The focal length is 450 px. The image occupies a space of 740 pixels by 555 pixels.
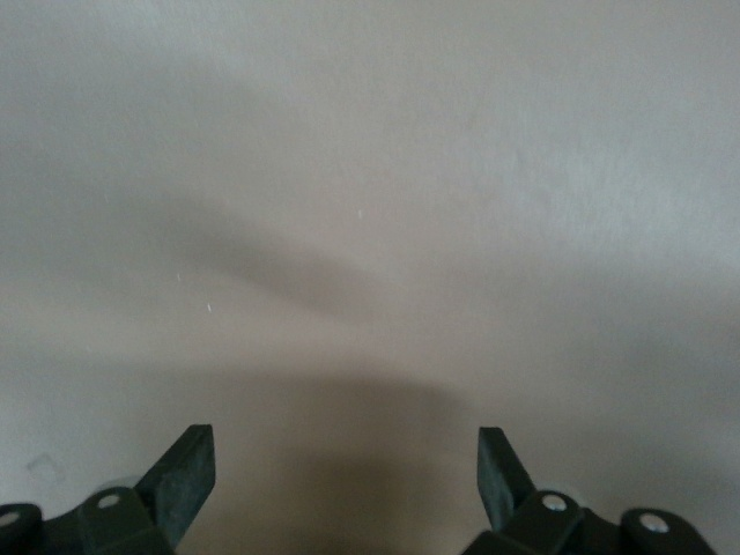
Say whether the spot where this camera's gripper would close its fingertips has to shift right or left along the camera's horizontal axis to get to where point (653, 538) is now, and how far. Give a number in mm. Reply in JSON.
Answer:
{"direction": "right", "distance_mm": 68}

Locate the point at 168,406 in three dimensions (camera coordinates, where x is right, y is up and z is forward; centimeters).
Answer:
(-13.7, -8.3, 29.7)

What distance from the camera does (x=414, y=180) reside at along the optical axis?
25.5cm

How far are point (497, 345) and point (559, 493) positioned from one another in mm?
183

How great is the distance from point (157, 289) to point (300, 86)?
147 millimetres

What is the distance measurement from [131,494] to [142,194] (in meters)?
0.194

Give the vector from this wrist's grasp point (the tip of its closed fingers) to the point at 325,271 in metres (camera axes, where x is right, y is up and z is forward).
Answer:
(-0.019, 0.069, 0.106)

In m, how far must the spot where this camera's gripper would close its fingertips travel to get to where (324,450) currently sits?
0.157

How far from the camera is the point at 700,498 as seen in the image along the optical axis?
327mm

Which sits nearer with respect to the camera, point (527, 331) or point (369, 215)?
point (369, 215)

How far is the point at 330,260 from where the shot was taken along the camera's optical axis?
0.881 ft

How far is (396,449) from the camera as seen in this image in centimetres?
31.0

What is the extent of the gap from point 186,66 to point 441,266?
0.178 metres

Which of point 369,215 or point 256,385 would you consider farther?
point 256,385

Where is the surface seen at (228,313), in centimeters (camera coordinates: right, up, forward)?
(-9.0, -2.0, 27.8)

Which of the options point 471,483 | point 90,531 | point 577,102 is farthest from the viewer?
point 471,483

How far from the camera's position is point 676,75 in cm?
24.0

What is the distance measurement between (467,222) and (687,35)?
0.148 m

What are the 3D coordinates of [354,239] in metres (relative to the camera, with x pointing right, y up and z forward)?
(-0.011, 0.025, 0.265)

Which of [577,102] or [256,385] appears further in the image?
[256,385]

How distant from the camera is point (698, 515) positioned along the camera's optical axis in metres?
0.332

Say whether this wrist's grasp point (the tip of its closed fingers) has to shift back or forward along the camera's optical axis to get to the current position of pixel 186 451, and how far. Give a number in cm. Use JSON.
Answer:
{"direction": "back", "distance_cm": 3.5}

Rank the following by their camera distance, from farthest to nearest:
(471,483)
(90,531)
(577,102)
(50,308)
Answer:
(471,483) > (50,308) > (577,102) > (90,531)

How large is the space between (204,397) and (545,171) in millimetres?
255

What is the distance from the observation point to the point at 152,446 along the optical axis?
0.306 meters

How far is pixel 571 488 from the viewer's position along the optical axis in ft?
1.059

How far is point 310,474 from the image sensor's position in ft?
1.034
